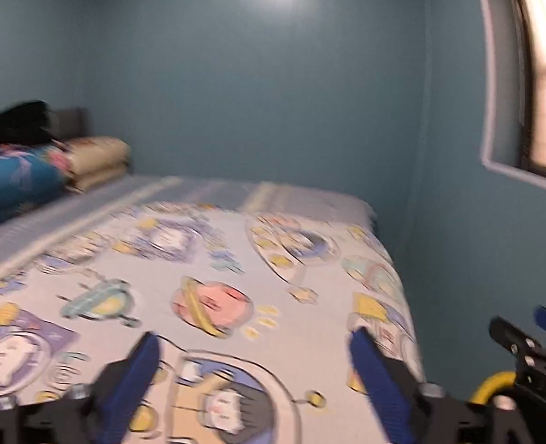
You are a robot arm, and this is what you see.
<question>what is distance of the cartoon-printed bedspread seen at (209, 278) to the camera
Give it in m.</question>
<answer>0.619 m</answer>
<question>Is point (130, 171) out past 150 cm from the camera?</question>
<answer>Yes</answer>
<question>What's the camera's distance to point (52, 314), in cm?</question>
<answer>42.0 cm</answer>
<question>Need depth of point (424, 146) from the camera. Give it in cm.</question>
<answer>152.7 cm</answer>
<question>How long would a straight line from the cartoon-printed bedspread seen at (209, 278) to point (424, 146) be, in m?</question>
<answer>1.532 m</answer>
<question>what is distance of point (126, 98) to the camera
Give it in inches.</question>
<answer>74.1 in</answer>
